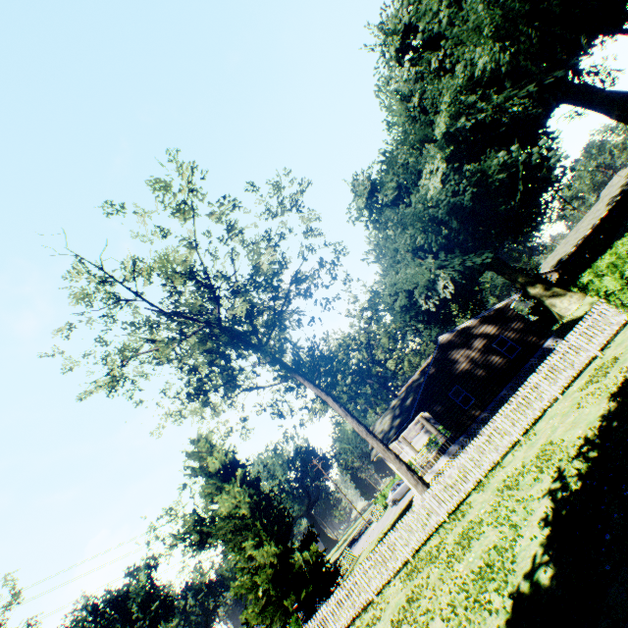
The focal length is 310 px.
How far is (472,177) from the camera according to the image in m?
25.6

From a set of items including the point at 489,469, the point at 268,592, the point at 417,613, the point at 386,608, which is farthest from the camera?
the point at 268,592

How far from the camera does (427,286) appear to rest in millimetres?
31781

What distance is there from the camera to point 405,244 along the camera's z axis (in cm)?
3197

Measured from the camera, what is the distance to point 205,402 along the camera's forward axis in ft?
65.7

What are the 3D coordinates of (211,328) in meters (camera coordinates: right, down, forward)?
(-5.81, 0.81, 17.78)

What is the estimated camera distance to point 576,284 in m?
29.6

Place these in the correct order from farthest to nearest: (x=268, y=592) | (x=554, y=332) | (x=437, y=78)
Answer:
(x=437, y=78) → (x=554, y=332) → (x=268, y=592)

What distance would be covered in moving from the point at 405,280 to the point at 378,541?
23831 millimetres

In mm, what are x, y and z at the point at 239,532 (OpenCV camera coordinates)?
(-5375, 15840, 22781)

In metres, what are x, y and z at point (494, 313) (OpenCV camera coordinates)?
(13.91, -0.04, 24.25)

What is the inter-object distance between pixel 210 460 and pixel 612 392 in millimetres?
25329

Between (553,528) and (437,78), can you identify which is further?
(437,78)

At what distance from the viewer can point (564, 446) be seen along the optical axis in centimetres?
951

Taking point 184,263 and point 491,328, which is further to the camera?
point 491,328

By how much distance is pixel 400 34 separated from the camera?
1197 inches

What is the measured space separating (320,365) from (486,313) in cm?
1327

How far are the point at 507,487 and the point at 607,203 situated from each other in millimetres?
65203

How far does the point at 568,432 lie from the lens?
33.8 feet

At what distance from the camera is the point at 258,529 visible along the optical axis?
22281 mm

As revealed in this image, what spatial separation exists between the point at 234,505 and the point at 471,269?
29562 mm

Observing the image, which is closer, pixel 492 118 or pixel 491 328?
pixel 491 328

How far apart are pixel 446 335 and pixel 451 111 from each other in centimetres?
1815
